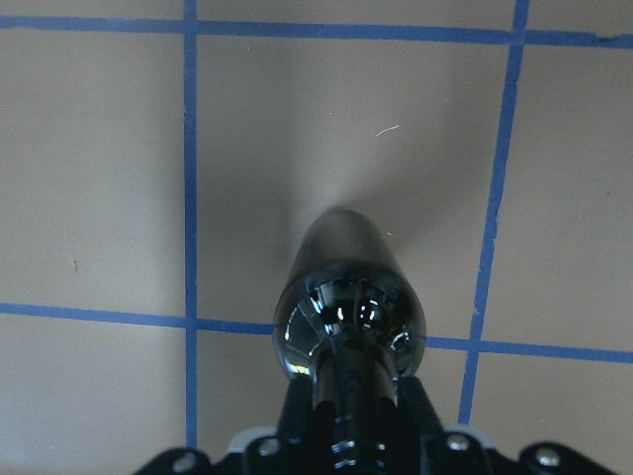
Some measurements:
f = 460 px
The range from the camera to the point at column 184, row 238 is 15.0 inches.
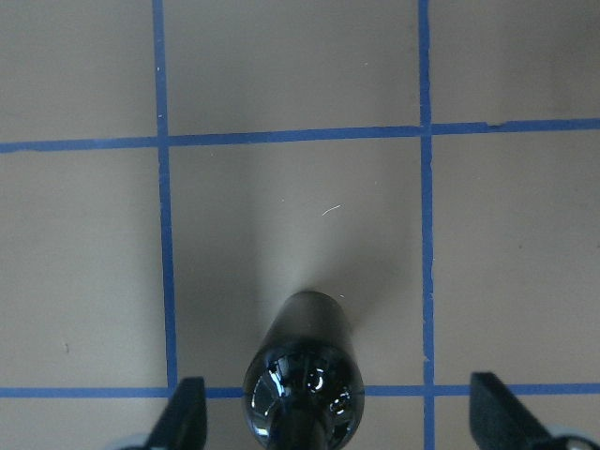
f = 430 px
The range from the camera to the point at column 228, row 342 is 16.1 inches.
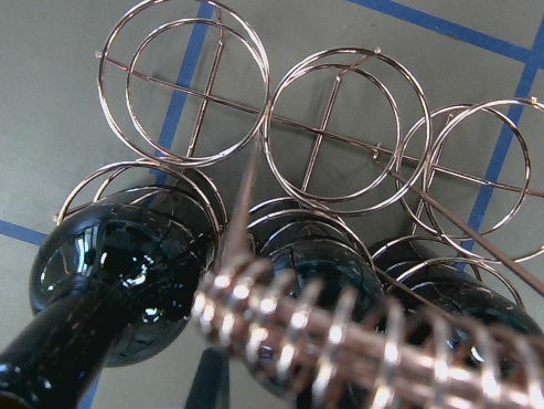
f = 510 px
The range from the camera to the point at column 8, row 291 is 15.3 inches.
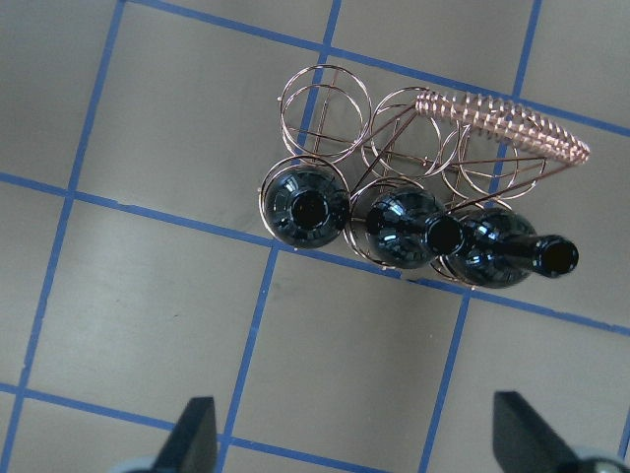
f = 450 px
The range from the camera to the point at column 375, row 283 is 21.4 inches.
